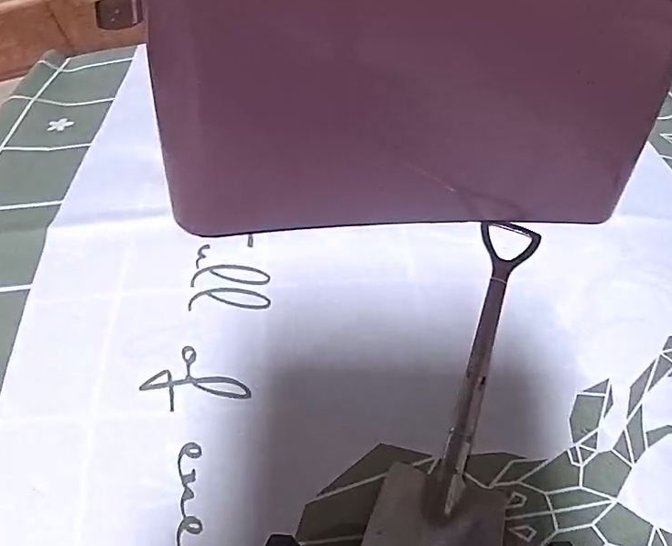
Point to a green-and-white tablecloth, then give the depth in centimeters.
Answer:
(49, 426), 14.3 centimeters

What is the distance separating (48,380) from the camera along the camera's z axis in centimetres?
15.4

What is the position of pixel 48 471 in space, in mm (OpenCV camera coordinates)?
(-80, 48, 133)

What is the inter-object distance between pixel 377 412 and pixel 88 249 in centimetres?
12.3

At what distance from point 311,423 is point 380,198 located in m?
0.088

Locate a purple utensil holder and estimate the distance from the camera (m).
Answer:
(406,87), 0.170 m

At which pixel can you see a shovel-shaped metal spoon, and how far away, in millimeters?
[475,371], 161 millimeters

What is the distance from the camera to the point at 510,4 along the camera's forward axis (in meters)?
0.152

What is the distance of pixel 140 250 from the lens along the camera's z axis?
0.643 ft

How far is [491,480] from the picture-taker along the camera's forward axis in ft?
0.442

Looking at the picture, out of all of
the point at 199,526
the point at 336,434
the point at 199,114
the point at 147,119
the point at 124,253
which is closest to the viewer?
the point at 199,526

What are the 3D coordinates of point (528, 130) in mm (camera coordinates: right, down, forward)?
(65, -52, 186)

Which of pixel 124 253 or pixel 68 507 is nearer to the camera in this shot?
pixel 68 507

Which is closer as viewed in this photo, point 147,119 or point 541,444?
point 541,444

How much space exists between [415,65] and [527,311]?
8.9cm

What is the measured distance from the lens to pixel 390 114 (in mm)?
177

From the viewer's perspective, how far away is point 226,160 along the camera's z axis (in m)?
0.180

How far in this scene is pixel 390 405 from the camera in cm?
15.2

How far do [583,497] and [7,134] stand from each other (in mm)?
301

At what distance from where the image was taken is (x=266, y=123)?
173 mm
